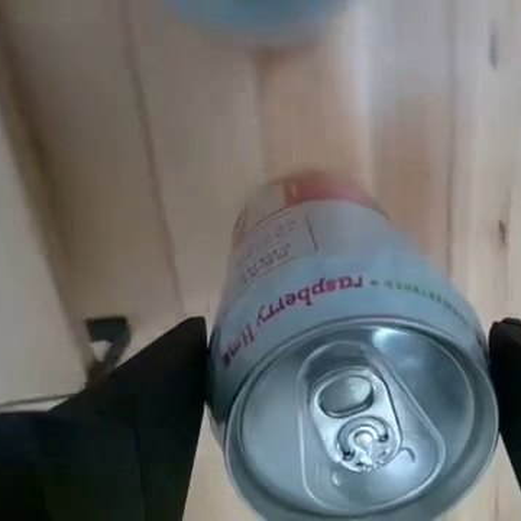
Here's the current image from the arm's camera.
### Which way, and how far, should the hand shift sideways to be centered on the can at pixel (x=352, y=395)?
Left: 2 millimetres

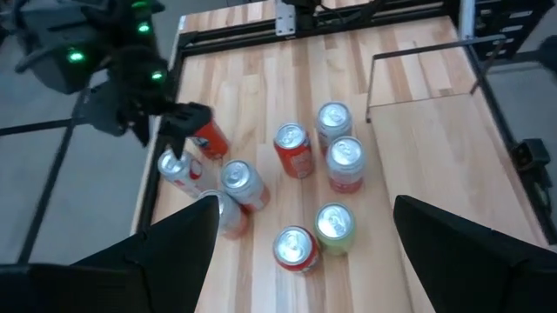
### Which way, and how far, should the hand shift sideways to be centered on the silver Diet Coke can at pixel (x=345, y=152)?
Right: 93 millimetres

